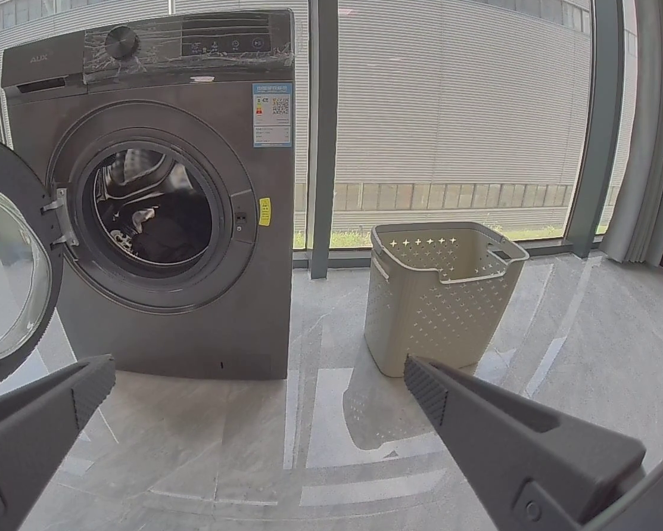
viewer distance to the machine located at (x=153, y=90)	0.399 metres
viewer distance to the surface at (x=509, y=165)	1.316 metres
viewer distance to the surface at (x=71, y=91)	0.357 metres
viewer distance to the surface at (x=317, y=186)	1.071 metres
viewer distance to the basket located at (x=442, y=288)	0.706 metres
viewer distance to the surface at (x=217, y=199)	0.529 metres
